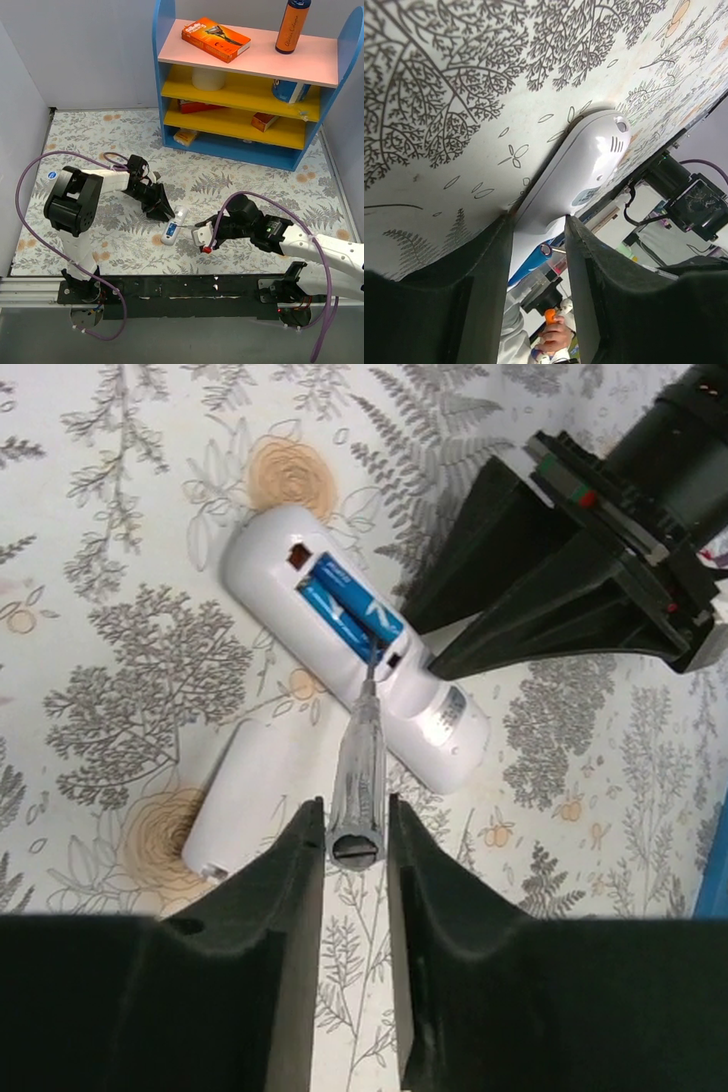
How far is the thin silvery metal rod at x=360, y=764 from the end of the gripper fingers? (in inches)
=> 0.5in
